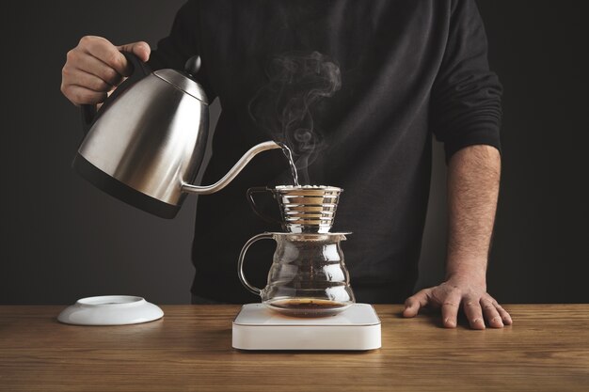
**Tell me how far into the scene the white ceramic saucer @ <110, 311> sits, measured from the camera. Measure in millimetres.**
1238 millimetres, roughly.

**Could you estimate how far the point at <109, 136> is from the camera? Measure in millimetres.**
Somewhere near 1245 millimetres.

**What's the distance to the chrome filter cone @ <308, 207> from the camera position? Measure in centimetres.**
It's roughly 114.2 centimetres from the lens.

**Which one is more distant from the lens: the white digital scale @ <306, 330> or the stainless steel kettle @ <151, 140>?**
The stainless steel kettle is deeper.

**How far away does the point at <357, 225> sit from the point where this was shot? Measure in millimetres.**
Around 1605 millimetres.

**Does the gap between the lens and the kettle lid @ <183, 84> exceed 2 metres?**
no

